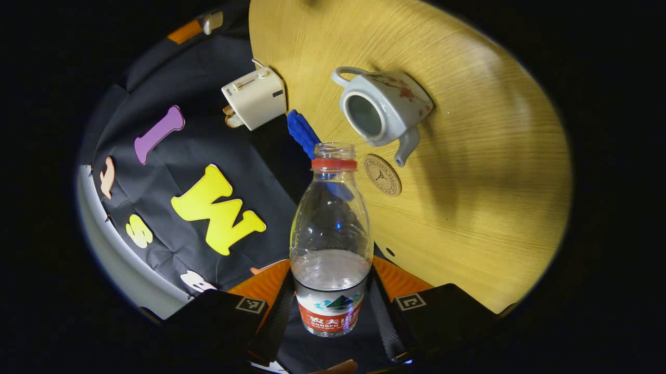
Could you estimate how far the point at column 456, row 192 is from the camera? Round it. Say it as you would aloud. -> six inches
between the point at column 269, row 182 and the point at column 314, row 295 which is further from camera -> the point at column 269, row 182
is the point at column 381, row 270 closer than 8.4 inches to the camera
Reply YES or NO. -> YES
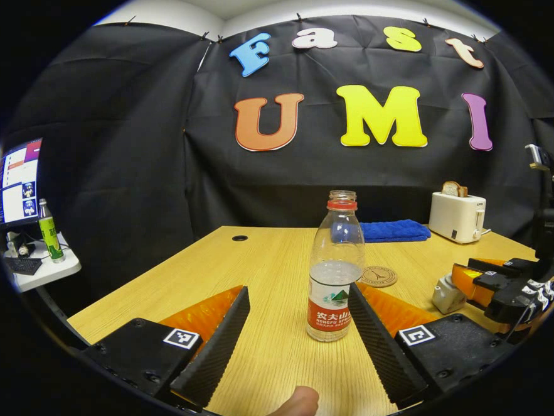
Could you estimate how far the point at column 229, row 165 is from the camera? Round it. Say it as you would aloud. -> thirty inches
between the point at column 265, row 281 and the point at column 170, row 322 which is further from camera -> the point at column 265, row 281
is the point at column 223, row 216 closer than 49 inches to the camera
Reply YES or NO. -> YES
